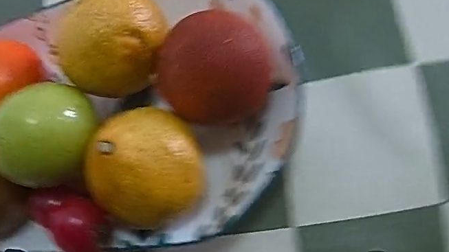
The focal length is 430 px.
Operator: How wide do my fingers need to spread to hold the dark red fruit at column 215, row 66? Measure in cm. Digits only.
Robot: 5.3
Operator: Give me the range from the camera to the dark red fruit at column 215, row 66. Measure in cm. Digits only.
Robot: 17.5
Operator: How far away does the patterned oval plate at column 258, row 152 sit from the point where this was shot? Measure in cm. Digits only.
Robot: 20.1
